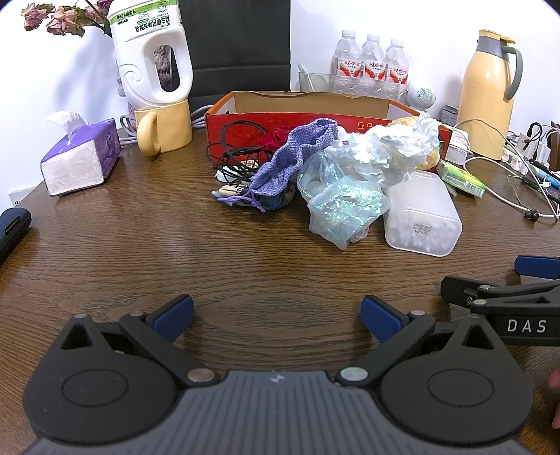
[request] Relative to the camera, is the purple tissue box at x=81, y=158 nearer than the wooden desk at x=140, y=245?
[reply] No.
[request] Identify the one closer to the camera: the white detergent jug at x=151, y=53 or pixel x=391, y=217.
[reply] Pretty sure it's pixel x=391, y=217.
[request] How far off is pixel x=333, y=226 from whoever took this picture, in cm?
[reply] About 17.6 centimetres from the camera.
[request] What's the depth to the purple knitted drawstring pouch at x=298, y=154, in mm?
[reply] Approximately 171 millimetres.
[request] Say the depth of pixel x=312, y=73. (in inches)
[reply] Roughly 21.5 inches.
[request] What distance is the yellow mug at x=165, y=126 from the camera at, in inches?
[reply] The depth is 13.9 inches.
